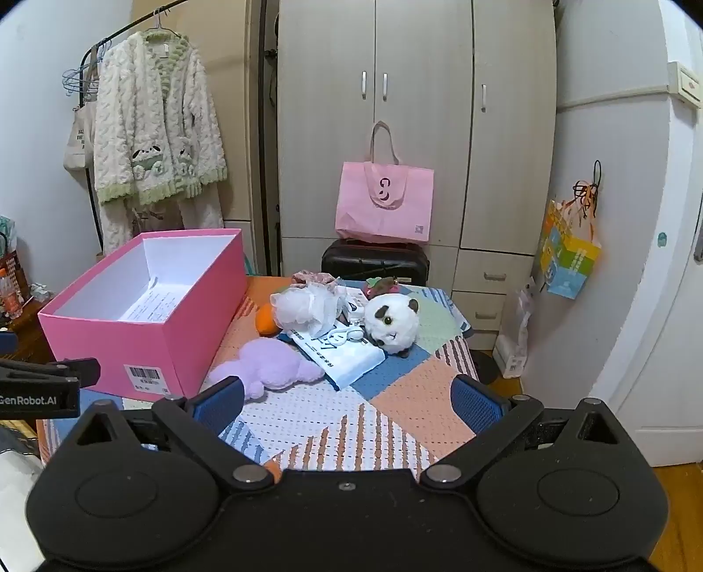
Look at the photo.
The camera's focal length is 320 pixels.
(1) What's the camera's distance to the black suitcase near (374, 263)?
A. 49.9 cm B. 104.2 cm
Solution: B
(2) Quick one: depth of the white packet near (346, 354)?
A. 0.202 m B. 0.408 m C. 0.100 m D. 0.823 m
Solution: B
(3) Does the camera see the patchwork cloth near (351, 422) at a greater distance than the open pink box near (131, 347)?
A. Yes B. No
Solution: A
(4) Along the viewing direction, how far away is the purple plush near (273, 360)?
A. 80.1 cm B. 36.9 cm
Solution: B
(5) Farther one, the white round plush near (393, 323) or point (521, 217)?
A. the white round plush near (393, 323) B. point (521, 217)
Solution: B
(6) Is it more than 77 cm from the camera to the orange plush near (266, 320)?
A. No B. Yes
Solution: A
